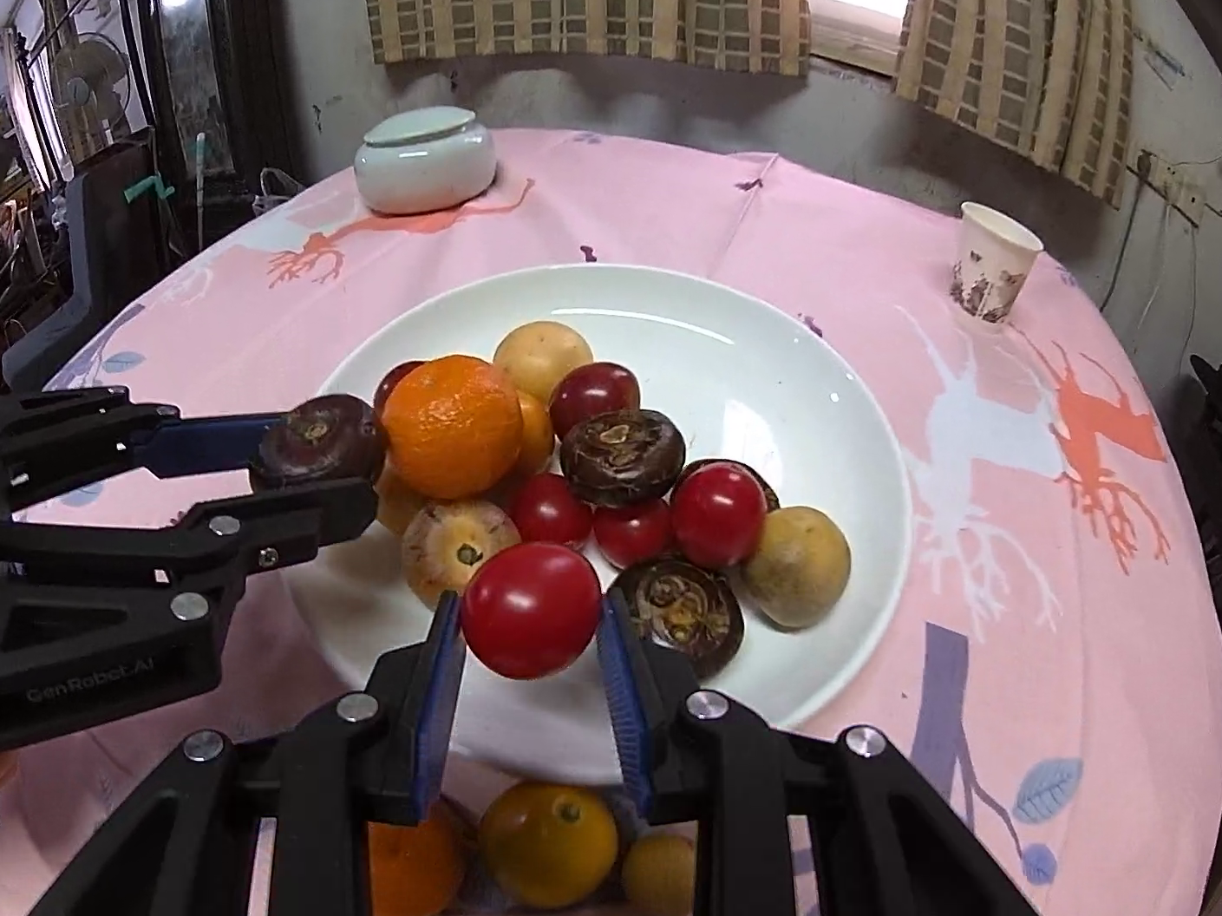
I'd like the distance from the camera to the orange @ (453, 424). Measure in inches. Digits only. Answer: 6.2
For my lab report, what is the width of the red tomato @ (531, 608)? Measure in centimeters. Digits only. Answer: 3.0
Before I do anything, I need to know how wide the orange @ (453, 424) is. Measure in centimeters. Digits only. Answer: 4.7
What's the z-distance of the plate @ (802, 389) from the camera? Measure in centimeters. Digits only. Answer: 23.0
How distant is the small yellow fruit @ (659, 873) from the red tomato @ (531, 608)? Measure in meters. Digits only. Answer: 0.089
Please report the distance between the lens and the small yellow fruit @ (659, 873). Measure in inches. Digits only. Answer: 4.4
